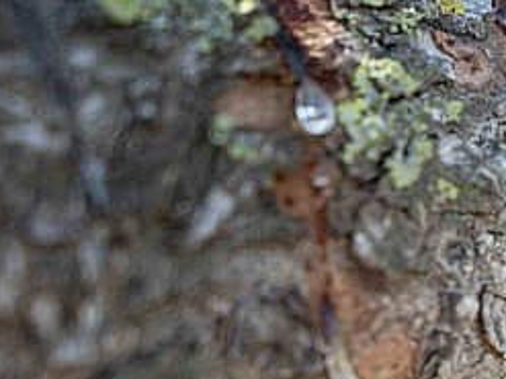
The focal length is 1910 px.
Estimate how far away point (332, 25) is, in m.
0.26
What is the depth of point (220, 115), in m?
0.24
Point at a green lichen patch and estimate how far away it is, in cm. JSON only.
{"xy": [392, 121], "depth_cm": 25.3}
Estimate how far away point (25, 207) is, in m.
0.23
